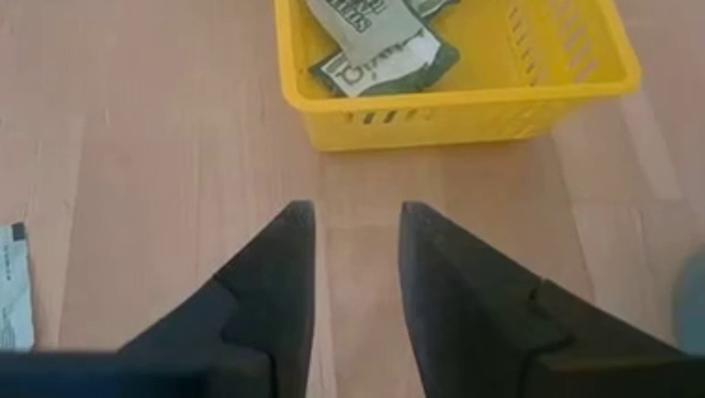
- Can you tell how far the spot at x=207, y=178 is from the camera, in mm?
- I'd say 226 mm.
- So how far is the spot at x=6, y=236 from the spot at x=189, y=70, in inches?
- My estimate is 3.7 in.
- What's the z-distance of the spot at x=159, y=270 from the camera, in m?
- 0.211 m from the camera.
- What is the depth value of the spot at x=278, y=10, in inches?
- It's about 7.6 in away.
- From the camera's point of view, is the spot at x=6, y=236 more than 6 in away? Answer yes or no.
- Yes
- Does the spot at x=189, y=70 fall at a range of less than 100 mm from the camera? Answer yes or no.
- No
